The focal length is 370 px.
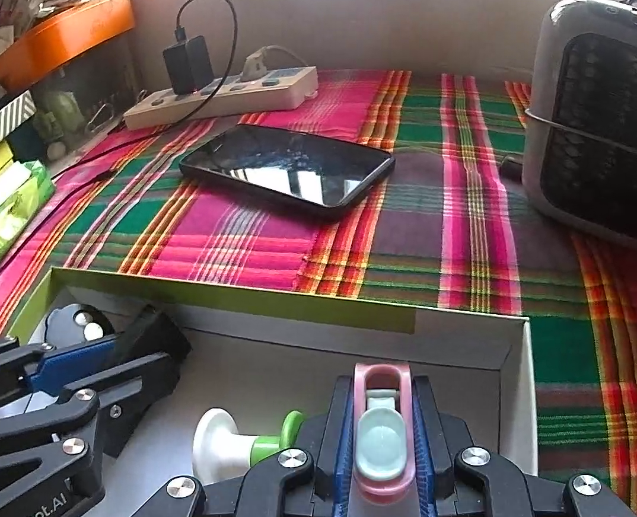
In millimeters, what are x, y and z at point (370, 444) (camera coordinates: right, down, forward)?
(14, 52, 93)

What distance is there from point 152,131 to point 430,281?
38.5 centimetres

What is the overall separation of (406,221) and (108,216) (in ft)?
0.770

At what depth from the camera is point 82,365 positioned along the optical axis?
0.419 ft

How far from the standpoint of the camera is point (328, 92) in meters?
0.372

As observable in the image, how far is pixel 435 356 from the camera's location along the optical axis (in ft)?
0.411

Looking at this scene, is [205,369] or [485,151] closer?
[205,369]

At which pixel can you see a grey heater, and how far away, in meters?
(630, 123), 0.113 meters

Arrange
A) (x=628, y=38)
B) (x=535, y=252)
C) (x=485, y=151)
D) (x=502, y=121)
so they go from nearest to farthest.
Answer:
(x=628, y=38)
(x=535, y=252)
(x=485, y=151)
(x=502, y=121)

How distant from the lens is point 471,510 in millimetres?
56

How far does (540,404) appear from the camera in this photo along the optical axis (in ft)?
0.369

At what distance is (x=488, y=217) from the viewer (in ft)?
0.626

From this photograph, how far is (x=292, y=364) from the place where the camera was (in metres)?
0.143

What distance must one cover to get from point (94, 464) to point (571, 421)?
0.162m

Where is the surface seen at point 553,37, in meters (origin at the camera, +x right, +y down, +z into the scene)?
(0.103, -0.110, 0.122)

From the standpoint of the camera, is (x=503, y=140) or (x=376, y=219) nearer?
(x=376, y=219)

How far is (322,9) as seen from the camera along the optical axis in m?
0.402

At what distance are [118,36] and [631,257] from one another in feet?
2.256
